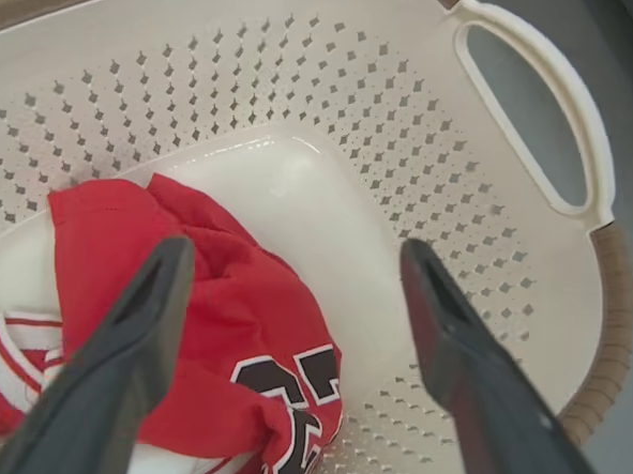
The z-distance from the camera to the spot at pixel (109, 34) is 8 inches.
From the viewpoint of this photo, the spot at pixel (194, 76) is 11 inches away.
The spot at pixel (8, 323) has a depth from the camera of 10 inches.
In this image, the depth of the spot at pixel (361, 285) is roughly 13 inches.
